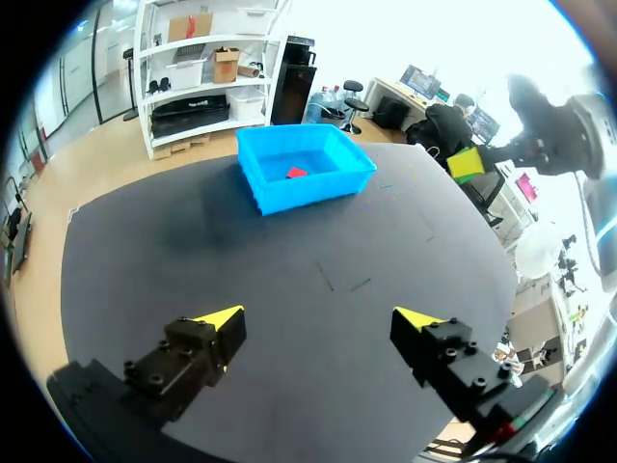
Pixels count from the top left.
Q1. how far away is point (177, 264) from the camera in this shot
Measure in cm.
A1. 23.7

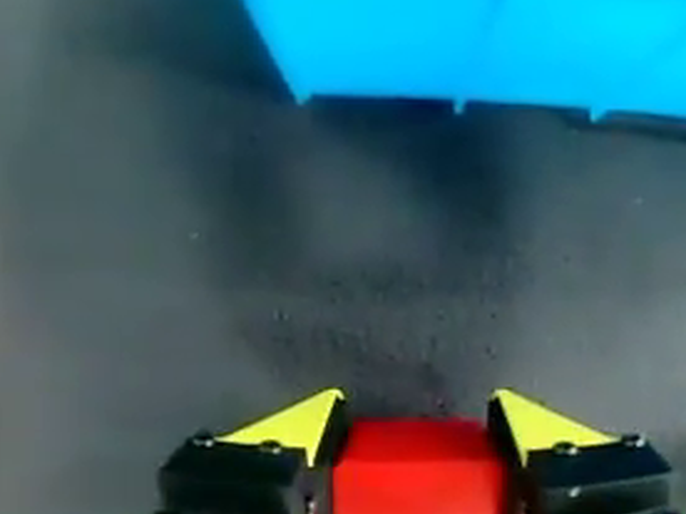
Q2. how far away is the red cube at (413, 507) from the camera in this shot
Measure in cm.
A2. 8.5

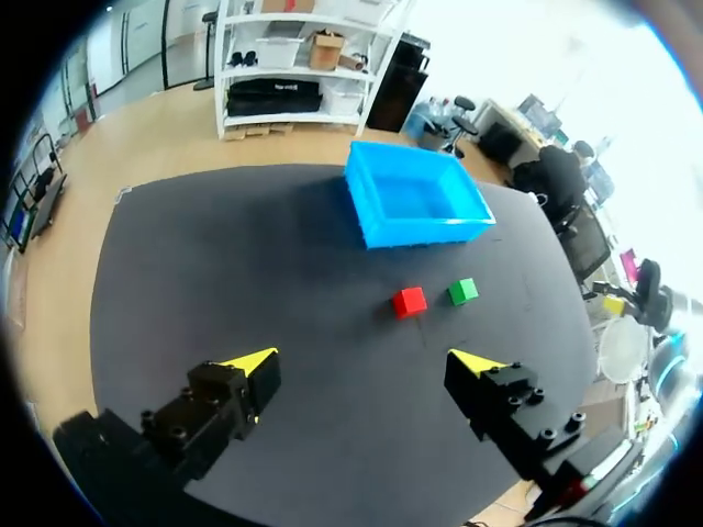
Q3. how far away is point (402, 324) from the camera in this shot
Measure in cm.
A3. 29.2

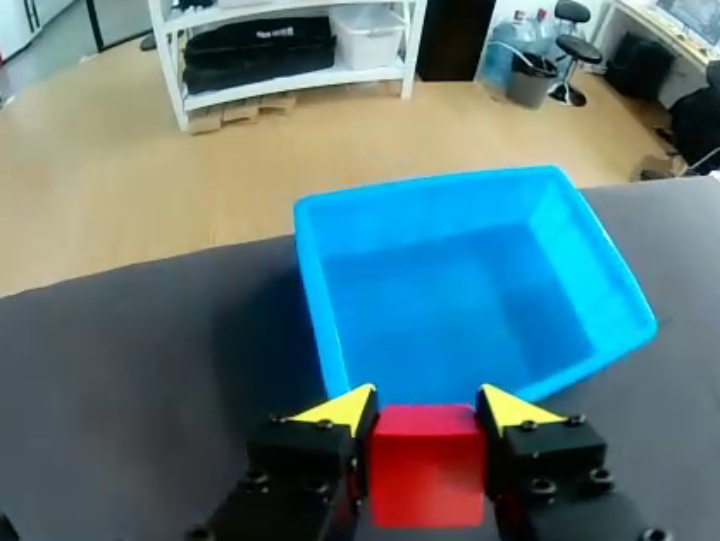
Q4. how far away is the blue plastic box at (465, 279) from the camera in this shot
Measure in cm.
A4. 29.2

